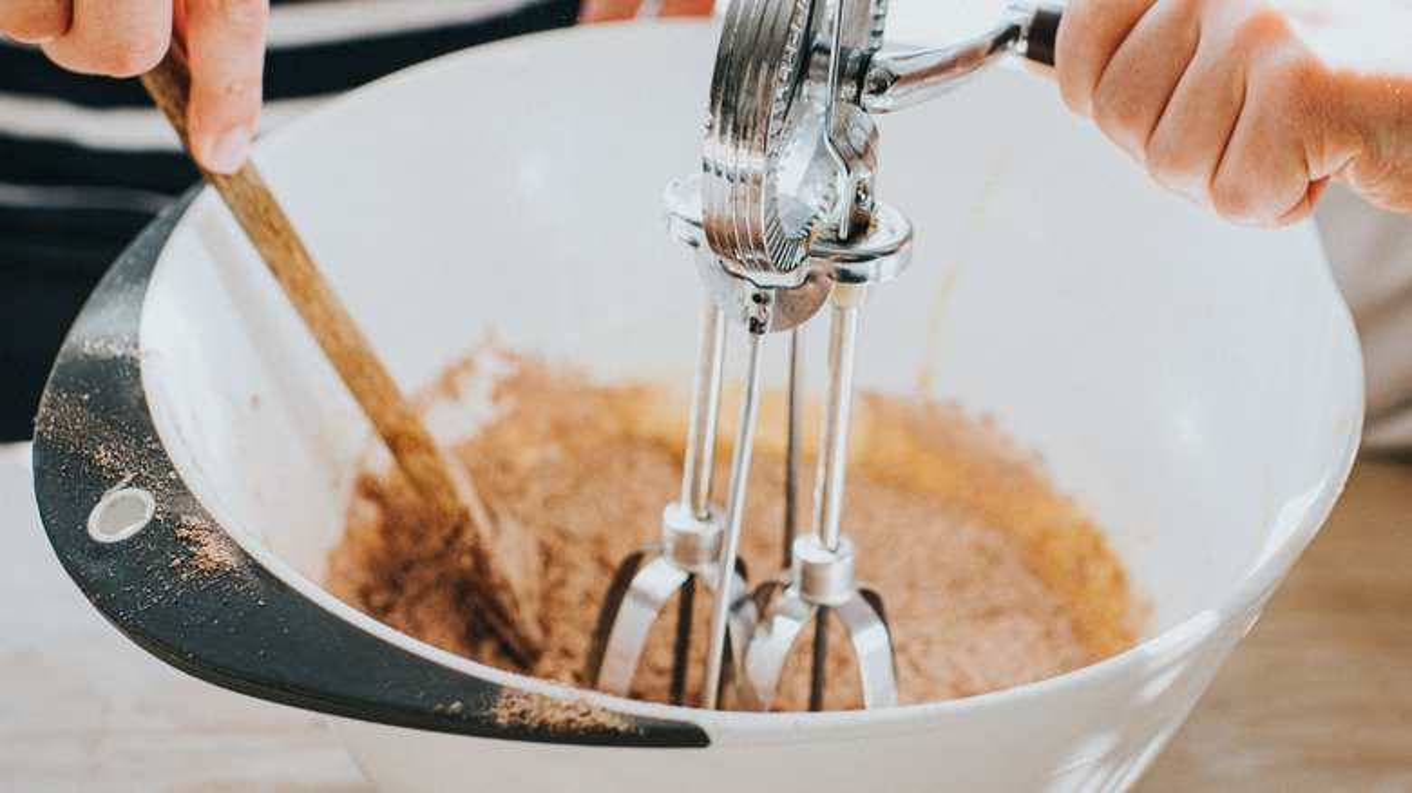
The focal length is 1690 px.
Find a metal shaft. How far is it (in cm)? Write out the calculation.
Pixel: (734, 522)
Opposite edges: (708, 707), (759, 334)
Size in pixels = √((759 − 708)² + (707 − 334)²) = 376 px
Physical size ≈ 9.4 cm
Depth = focal length × physical size ÷ size in pixels = 1690 × 9.4 ÷ 376 = 42.2 cm
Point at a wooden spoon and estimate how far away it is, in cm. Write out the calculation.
Pixel: (375, 388)
Opposite edges: (158, 67), (538, 649)
Size in pixels = √((538 − 158)² + (649 − 67)²) = 695 px
Physical size ≈ 20.2 cm
Depth = focal length × physical size ÷ size in pixels = 1690 × 20.2 ÷ 695 = 49.1 cm
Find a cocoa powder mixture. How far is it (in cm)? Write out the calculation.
Pixel: (621, 469)
Opposite edges: (355, 496), (1126, 583)
Size in pixels = √((1126 − 355)² + (583 − 496)²) = 776 px
Physical size ≈ 25.4 cm
Depth = focal length × physical size ÷ size in pixels = 1690 × 25.4 ÷ 776 = 55.3 cm
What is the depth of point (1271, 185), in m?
0.403
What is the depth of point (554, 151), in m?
0.581
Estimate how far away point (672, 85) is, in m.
0.586
